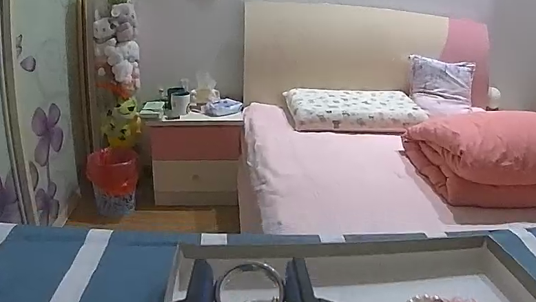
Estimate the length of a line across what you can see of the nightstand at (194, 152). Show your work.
Physical size: about 47.3 cm
Endpoints: (194, 112), (194, 205)
Apparent size = 205 - 112 = 93 px
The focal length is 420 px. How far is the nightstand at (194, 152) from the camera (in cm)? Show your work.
Distance from the camera = focal length * physical size / apparent size = 420 * 47.3 / 93 = 213.6 cm
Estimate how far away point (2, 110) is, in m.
1.37
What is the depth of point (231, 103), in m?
2.18
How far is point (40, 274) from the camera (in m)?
0.38
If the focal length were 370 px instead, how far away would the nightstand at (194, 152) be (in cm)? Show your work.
Distance from the camera = focal length * physical size / apparent size = 370 * 47.3 / 93 = 188.2 cm
